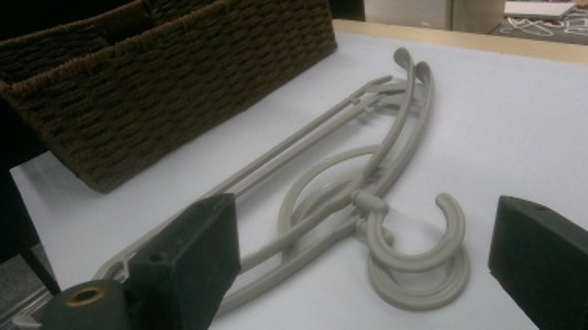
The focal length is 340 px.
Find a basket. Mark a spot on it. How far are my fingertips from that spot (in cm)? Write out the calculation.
Where the fingertips would meet: pixel (359, 215), depth ≈ 11.2 cm
Basket: pixel (123, 80), depth ≈ 32.8 cm
Forward = object depth - fingertip depth = 32.8 - 11.2 = 21.6 cm
Right of the fingertips ≈ -21.1 cm
Down from the fingertips ≈ -11.4 cm
Straight-line distance = sqrt(forward^2 + right^2 + down^2) = sqrt(21.6^2 + (-21.1)^2 + (-11.4)^2) = 32.3 cm
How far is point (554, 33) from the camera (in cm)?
167.2
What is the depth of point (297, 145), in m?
0.337
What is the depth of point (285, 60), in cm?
44.6
